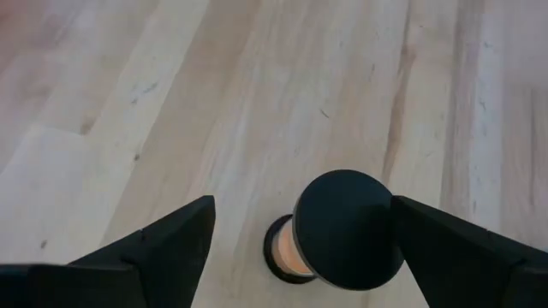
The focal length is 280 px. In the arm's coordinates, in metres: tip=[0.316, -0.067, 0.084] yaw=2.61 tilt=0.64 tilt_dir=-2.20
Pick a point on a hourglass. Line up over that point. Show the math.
Hourglass: at (338, 230)
Spot straight below the gripper: (301, 205)
Offset right in the picture ≈ 0.012 m
Offset up in the picture ≈ -0.009 m
Picture right, in the arm's axes = (cos(yaw), sin(yaw)) = (cos(2.61), sin(2.61)) = (-0.862, 0.507)
Picture up, in the arm's axes = (-sin(yaw), cos(yaw)) = (-0.507, -0.862)
Move = offset right × picture right + offset up × picture up = 0.012 × (-0.862, 0.507) + (-0.009) × (-0.507, -0.862) = (-0.006, 0.014) m
New position = tip + move = (0.316, -0.067) + (-0.006, 0.014) = (0.310, -0.053) m
Length of the move = √((-0.006)² + 0.014²) = 0.015 m
Lined up to begin with (within 0.02 m)? 0.015 < 0.02, so yes
